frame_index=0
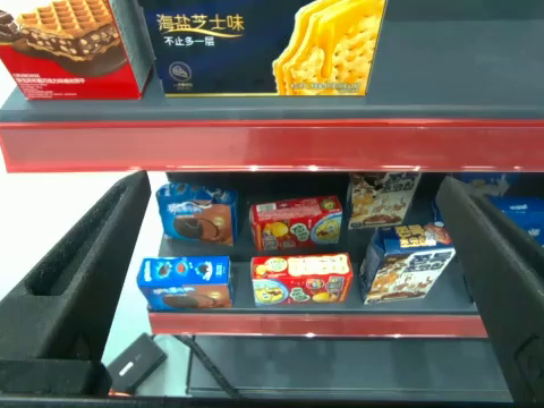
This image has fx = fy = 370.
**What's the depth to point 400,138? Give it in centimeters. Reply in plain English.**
It's roughly 28.3 cm from the lens.

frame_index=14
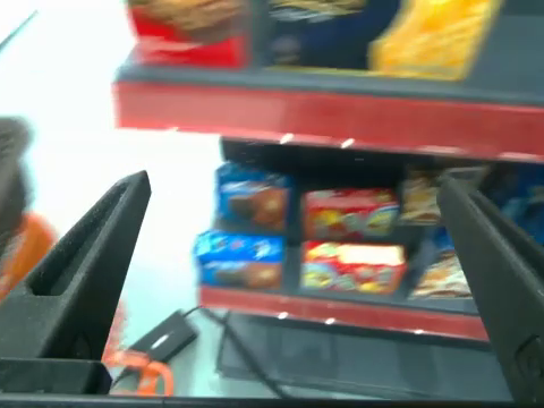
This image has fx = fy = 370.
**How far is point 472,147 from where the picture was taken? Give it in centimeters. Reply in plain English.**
Its depth is about 30.5 cm.

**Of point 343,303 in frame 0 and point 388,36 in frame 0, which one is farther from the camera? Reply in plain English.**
Point 343,303 in frame 0 sits farther back.

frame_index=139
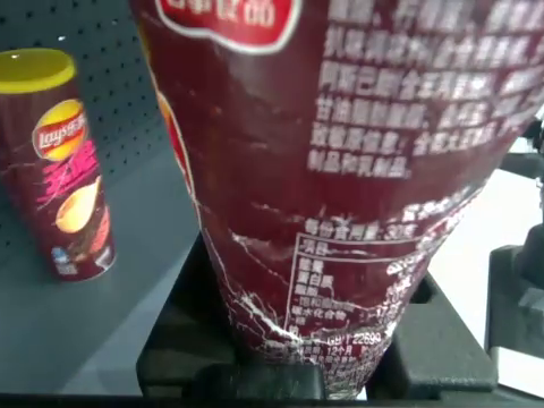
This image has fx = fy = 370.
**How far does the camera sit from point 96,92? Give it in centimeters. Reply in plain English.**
Estimated at 42.8 cm.

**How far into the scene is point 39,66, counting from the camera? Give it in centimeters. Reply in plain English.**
25.9 cm.

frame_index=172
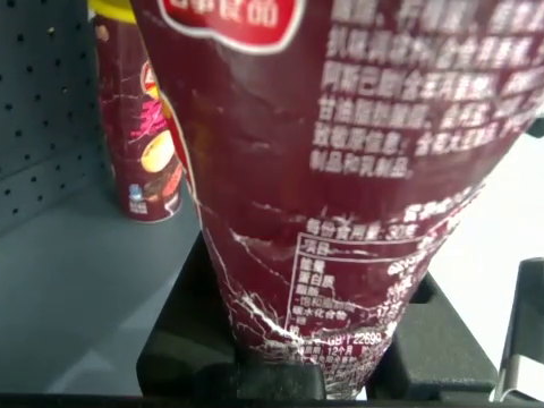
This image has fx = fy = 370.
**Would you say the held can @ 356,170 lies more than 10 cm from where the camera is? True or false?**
false

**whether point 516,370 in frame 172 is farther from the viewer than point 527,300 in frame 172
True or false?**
false

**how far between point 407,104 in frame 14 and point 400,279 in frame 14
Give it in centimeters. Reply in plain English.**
Around 39.3 cm.

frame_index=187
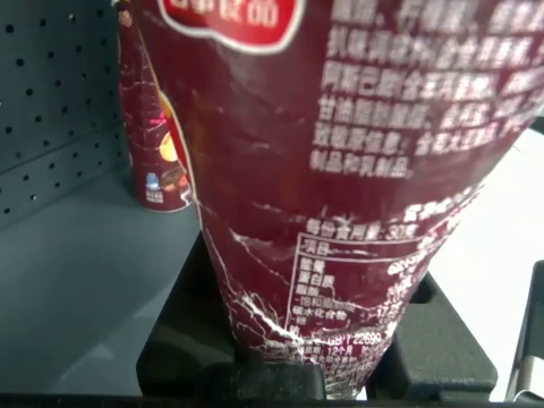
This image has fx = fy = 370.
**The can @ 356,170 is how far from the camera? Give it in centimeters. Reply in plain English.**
4.3 cm or so.

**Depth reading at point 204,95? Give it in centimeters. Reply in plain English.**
I'd say 4.2 cm.

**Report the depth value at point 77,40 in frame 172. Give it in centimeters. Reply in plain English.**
About 31.4 cm from the camera.

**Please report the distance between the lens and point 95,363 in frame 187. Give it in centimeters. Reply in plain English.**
26.2 cm.

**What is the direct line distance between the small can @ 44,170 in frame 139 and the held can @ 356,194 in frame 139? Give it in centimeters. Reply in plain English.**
About 29.9 cm, straight-line.

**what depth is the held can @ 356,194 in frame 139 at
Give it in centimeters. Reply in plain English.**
4.5 cm.

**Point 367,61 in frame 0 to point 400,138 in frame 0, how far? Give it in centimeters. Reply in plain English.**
My estimate is 6.1 cm.

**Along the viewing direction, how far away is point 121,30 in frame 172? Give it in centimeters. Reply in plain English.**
It's about 25.3 cm away.

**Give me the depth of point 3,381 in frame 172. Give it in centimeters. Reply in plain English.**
Point 3,381 in frame 172 sits about 25.0 cm away.

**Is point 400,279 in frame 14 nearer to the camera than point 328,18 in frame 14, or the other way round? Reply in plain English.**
Going with point 328,18 in frame 14.

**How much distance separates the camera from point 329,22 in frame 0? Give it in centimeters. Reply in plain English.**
Around 24.5 cm.

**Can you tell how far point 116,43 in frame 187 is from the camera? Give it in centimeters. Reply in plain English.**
The depth is 33.4 cm.

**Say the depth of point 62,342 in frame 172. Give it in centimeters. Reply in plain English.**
I'd estimate 27.6 cm.

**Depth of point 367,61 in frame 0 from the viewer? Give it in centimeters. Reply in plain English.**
About 26.8 cm from the camera.

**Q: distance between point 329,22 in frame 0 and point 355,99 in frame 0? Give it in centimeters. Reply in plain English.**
6.3 cm or so.

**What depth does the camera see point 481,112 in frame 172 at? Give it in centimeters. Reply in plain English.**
Somewhere near 4.0 cm.

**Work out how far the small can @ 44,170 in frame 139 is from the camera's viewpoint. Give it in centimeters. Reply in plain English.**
The camera is 28.0 cm from the small can @ 44,170 in frame 139.

